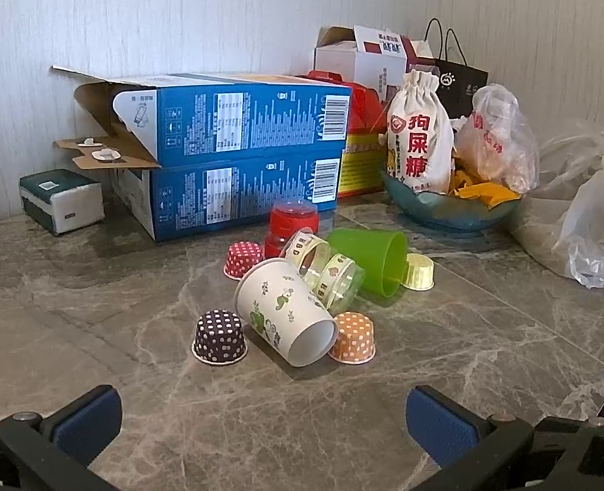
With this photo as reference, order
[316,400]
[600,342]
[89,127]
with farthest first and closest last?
1. [89,127]
2. [600,342]
3. [316,400]

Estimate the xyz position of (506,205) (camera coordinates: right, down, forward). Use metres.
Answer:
(0.310, -0.066, 0.620)

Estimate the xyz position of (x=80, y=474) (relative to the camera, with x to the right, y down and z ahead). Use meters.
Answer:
(-0.038, 0.040, 0.063)

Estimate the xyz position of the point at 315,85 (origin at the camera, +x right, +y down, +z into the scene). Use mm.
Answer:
(22, -233, 616)

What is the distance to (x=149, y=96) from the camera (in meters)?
0.473

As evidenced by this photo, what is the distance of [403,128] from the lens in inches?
25.21

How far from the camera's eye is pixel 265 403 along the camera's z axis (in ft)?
1.077

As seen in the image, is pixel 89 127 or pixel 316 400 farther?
pixel 89 127

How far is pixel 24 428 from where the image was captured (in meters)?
0.075

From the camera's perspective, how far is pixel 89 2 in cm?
59.0

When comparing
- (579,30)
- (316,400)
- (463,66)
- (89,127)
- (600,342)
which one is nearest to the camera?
(316,400)

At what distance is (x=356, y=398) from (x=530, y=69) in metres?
0.928

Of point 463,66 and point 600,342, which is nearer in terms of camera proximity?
point 600,342

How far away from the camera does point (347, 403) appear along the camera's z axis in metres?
0.336

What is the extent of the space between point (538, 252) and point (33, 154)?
81.8cm

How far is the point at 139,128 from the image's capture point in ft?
1.593

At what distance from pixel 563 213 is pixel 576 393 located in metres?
0.348

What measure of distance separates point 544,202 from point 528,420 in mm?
428

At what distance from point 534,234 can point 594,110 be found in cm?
44.8

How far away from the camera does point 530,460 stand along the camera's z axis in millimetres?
81

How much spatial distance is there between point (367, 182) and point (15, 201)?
2.034ft

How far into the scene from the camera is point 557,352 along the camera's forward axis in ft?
1.369

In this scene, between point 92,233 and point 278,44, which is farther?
point 278,44
